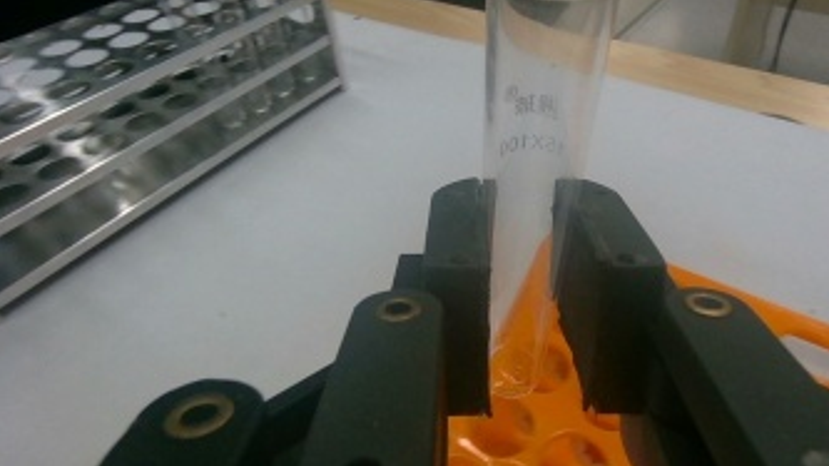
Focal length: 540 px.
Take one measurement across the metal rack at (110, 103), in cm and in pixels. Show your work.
Physical size ≈ 11.3 cm
Edge pixels: (57, 26), (171, 193)
Size in the image = sqrt((171 - 57)^2 + (193 - 26)^2) = 202 px
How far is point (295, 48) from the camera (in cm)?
33.9
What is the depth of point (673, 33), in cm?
201.6
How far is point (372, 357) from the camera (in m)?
0.063
